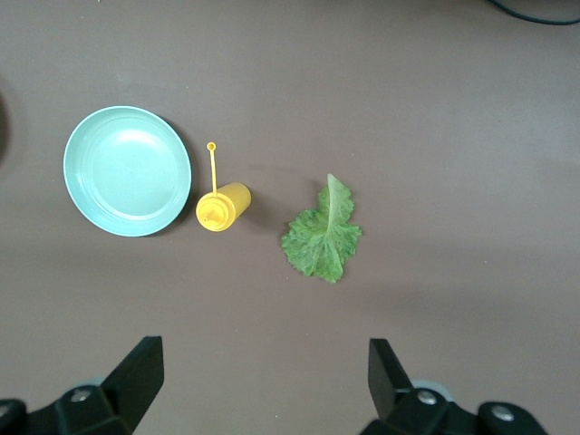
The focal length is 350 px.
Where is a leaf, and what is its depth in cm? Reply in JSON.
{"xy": [319, 242], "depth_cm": 55.0}
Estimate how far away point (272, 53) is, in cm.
51.7
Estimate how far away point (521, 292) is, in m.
0.570
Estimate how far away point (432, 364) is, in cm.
60.0
